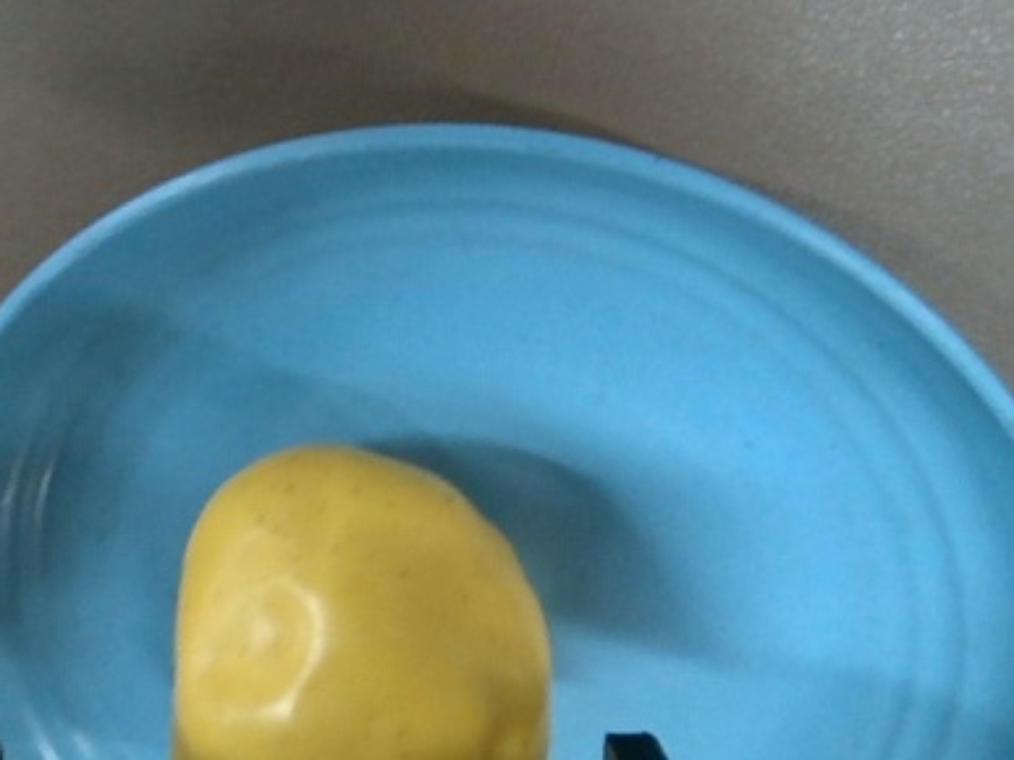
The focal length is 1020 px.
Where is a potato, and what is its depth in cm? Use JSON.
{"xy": [362, 706], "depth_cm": 13.3}
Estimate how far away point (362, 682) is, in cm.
13.3
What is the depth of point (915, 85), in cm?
13.8
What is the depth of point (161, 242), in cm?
15.5
